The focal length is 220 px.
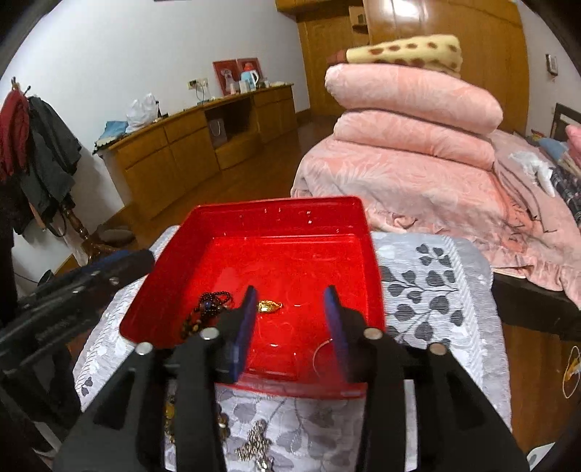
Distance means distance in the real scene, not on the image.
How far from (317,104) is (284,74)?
0.882 m

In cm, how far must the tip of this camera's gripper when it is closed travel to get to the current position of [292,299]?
13.1

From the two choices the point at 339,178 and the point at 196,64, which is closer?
the point at 339,178

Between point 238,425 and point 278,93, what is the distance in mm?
2637

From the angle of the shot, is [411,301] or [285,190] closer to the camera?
[411,301]

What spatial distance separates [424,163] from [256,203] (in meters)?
0.593

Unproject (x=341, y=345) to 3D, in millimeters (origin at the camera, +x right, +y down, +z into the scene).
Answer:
(19, 41, 77)

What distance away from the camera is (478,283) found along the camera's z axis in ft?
0.696

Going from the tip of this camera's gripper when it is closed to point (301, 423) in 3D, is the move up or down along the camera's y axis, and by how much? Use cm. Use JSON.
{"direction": "down", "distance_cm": 12.7}

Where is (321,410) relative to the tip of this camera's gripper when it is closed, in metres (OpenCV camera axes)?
(0.025, 0.117, 0.025)

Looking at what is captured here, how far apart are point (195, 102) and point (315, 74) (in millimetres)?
2302

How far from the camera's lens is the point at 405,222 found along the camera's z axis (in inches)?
23.35

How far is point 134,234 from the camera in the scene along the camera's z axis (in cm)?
135.4

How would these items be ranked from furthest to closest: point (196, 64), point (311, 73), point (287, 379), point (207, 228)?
point (311, 73) > point (196, 64) > point (207, 228) > point (287, 379)

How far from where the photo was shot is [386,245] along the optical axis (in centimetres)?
29.3

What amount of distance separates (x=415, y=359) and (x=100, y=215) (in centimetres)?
202.9

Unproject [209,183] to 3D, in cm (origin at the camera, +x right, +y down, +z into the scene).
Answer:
(-66.8, -44.3, 170.2)

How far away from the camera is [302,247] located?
0.319 metres

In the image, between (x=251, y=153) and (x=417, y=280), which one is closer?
(x=417, y=280)

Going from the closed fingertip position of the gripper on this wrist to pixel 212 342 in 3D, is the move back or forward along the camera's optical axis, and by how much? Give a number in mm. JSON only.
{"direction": "back", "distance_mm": 60}

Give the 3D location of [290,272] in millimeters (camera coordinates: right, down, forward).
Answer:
(-2, 44, 288)

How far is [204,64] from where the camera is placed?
5.373 feet

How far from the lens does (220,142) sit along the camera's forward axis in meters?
1.725

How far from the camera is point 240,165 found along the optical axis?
75.48 inches

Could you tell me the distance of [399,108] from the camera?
58.4 cm

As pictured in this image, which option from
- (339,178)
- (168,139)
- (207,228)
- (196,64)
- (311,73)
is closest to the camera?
(207,228)

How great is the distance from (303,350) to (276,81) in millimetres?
3348
